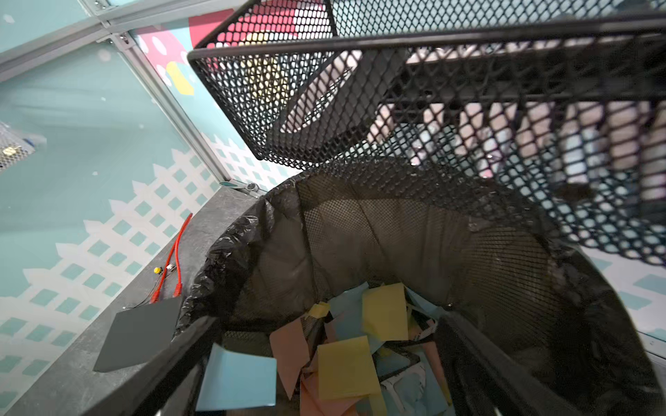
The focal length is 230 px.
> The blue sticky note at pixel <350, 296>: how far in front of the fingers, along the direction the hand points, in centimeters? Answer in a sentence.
Along where the gripper points, the separation between its tips and the blue sticky note at pixel <350, 296> is 22.0 cm.
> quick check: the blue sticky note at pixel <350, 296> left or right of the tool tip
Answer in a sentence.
With respect to the fingers, the blue sticky note at pixel <350, 296> is located on the right.
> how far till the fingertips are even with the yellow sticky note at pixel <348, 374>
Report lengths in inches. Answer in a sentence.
To be level with the yellow sticky note at pixel <348, 374>, the gripper must still advance 4.8 in.
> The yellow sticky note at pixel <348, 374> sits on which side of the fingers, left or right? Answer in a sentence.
The lateral correction needed for the yellow sticky note at pixel <348, 374> is to the right.
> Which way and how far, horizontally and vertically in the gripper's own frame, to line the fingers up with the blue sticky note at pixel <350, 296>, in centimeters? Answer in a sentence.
The in-plane displacement from the gripper axis to the blue sticky note at pixel <350, 296> amounts to 3.5 cm to the right and 21.7 cm down.
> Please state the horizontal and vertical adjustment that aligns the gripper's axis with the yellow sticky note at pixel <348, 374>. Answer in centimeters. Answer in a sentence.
In the gripper's own frame, pointing the fingers straight at the yellow sticky note at pixel <348, 374> calls for a shift of 2.6 cm to the right and 24.6 cm down.
